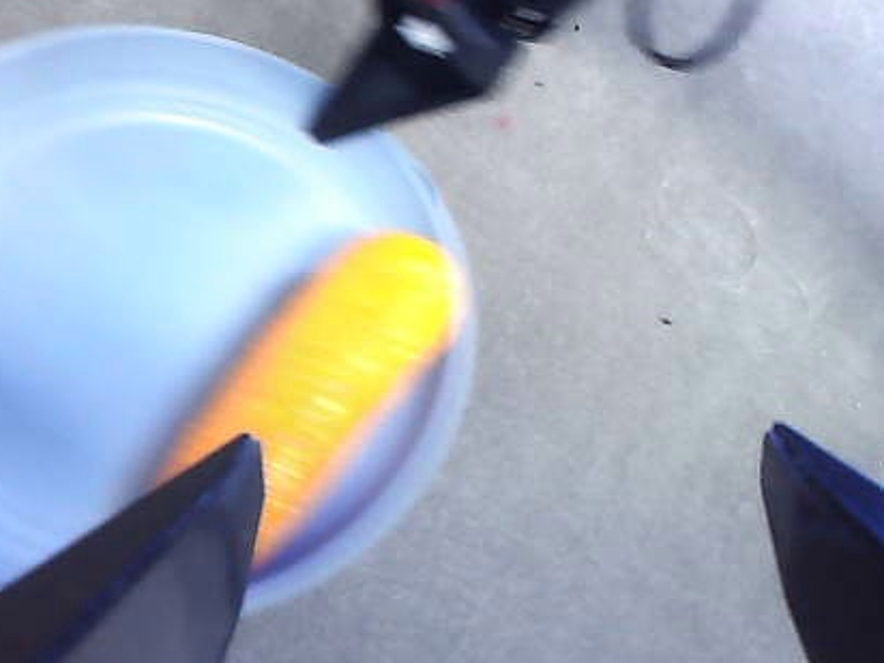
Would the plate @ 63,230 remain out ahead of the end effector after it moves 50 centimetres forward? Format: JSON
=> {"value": false}
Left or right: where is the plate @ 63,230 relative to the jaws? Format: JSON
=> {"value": "left"}
